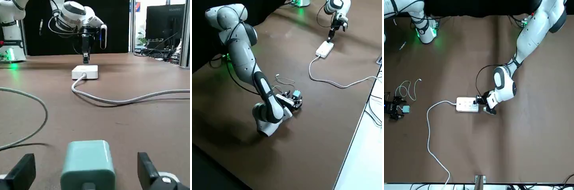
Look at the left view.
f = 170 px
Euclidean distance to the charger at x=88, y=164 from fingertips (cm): 1.9
